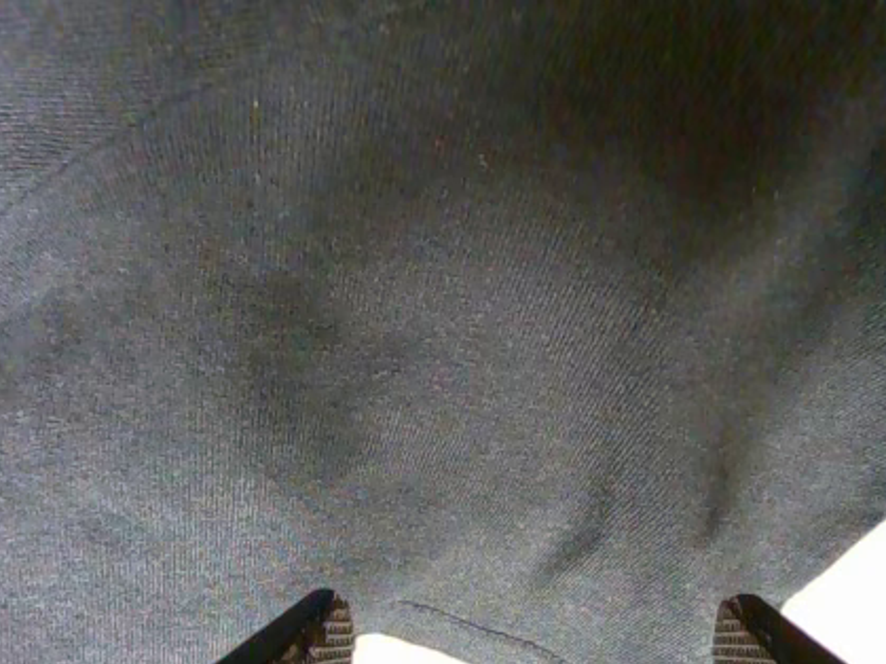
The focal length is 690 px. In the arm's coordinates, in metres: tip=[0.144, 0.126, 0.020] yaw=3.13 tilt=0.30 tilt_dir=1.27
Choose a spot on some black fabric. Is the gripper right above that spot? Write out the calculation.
Black fabric: at (483, 314)
Going straight down, the gripper lands at: (546, 467)
Offset right in the picture ~ -0.009 m
Offset up in the picture ~ 0.030 m
Picture right, in the arm's axes = (cos(yaw), sin(yaw)) = (cos(3.13), sin(3.13)) = (-1.000, 0.012)
Picture up, in the arm's axes = (-sin(yaw), cos(yaw)) = (-0.012, -1.000)
Move = offset right * picture right + offset up * picture up = -0.009 * (-1.000, 0.012) + 0.030 * (-0.012, -1.000) = (0.009, -0.030) m
Target = tip + move = (0.144, 0.126) + (0.009, -0.030) = (0.153, 0.096) m
Length of the move = sqrt(0.009**2 + (-0.030)**2) = 0.031 m
Lined up (within 0.02 m)? 0.031 >= 0.02, so no
